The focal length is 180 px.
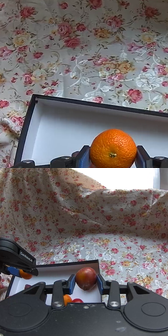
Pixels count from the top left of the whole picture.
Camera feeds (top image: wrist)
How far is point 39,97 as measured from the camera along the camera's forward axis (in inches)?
10.46

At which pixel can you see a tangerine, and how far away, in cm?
[113, 152], 12.4 cm

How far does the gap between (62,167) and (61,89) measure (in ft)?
0.734

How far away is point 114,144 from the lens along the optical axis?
0.415 feet

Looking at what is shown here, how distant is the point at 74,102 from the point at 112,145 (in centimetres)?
12.9

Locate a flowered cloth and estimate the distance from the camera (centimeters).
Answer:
(112, 37), 33.5 centimeters

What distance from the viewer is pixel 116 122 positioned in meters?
0.252

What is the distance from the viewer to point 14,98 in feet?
1.048

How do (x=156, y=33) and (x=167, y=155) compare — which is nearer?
(x=167, y=155)

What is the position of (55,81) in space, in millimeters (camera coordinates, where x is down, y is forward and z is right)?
(-5, 319, -53)

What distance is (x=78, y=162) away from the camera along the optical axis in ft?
0.346

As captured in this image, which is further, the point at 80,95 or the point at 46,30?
the point at 46,30

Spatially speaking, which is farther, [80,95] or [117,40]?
[117,40]

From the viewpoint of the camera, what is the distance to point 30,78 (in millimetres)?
333

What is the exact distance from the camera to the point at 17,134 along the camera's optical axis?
26.4 centimetres

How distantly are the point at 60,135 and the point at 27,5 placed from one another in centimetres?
23.6

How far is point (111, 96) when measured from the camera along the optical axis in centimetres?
28.1

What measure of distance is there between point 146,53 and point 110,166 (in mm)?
247

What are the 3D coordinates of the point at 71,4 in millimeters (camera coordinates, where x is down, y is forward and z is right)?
(-147, 303, -27)

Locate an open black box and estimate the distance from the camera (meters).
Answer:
[74,117], 0.271 meters
